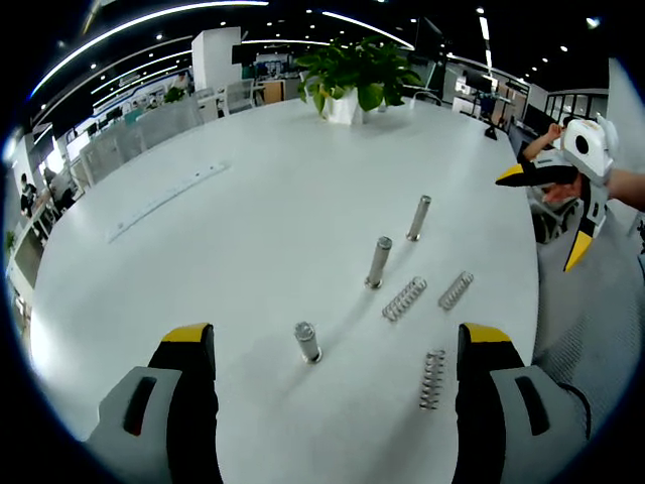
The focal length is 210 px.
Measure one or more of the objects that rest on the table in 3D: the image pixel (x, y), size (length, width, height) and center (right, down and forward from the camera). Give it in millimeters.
1. silver metal pin: [304, 333], [13, 10, 58], [-8, 71, 133] mm
2. silver metal pin: [373, 280], [14, 11, 58], [48, 22, 179] mm

